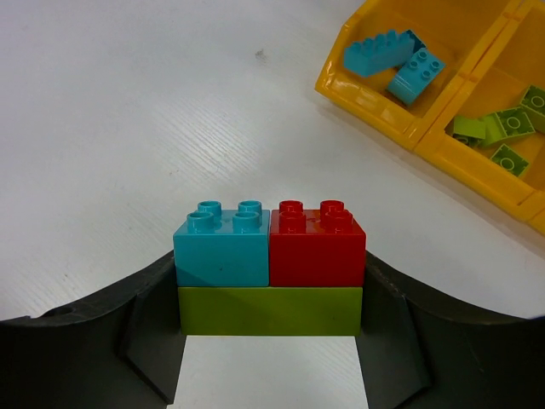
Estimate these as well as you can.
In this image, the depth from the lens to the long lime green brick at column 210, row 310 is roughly 11.6 cm.
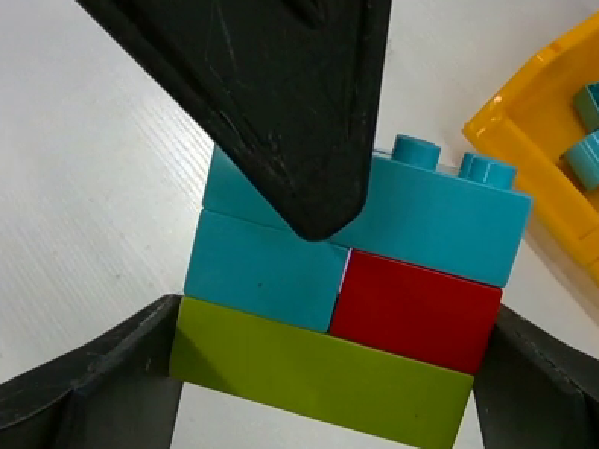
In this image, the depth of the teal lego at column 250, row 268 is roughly 12.6 cm.
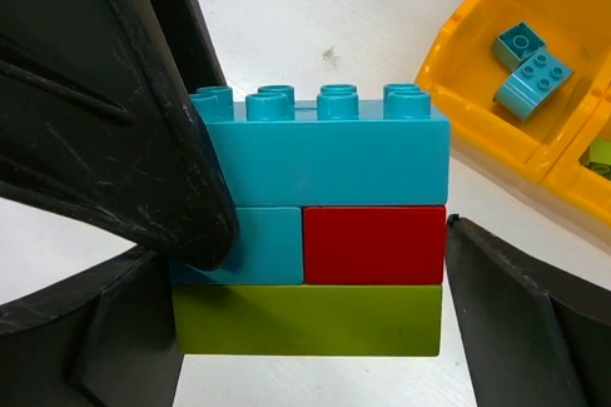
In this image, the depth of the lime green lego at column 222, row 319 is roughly 11.9 cm.
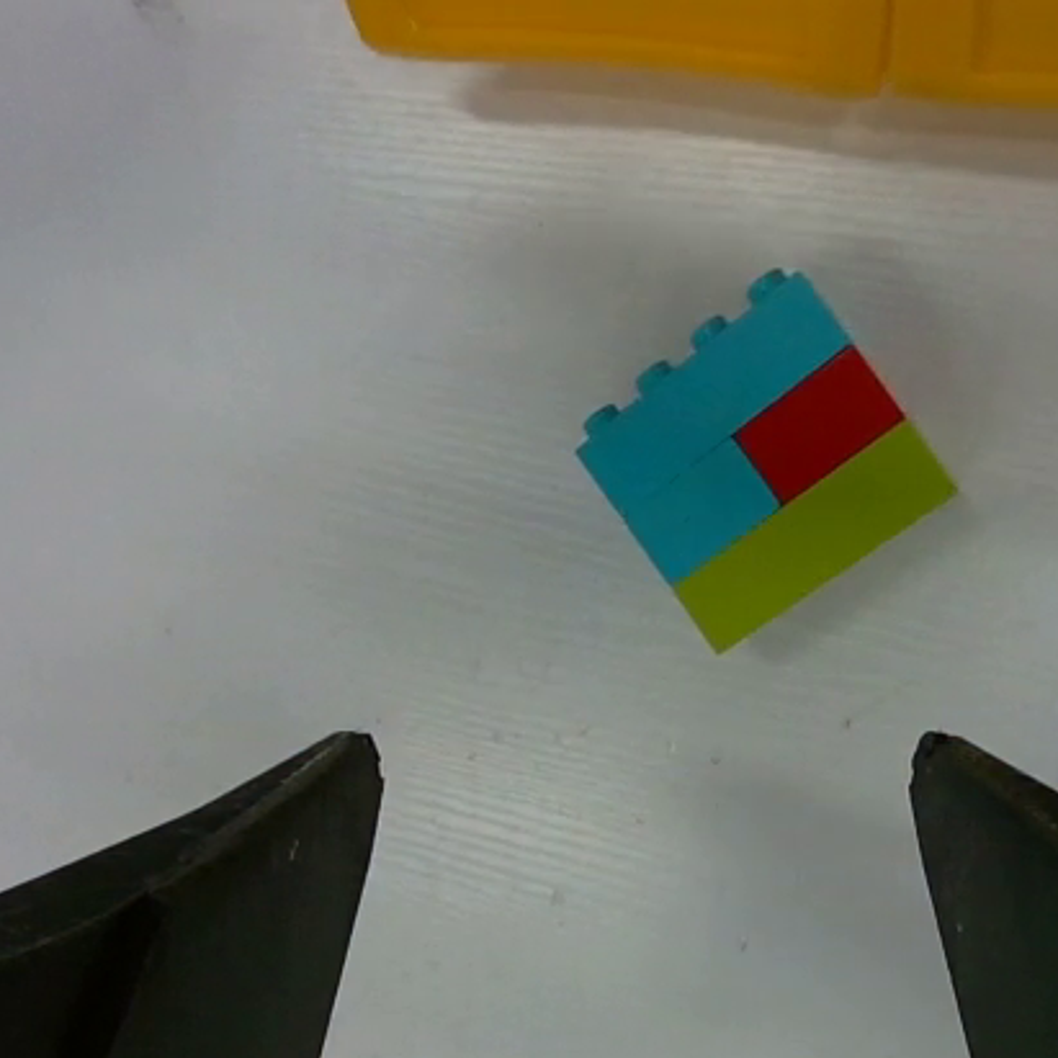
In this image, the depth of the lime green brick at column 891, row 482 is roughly 21.4 cm.
